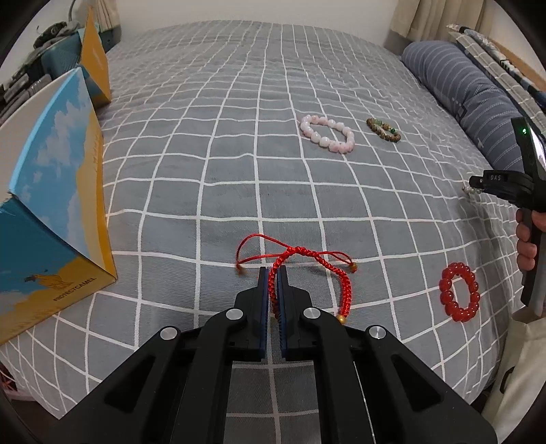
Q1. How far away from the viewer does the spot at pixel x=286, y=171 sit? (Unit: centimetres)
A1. 19.3 centimeters

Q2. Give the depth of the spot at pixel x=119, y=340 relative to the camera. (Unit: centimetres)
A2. 10.4 centimeters

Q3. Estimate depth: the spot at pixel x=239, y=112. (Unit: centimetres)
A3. 24.8 centimeters

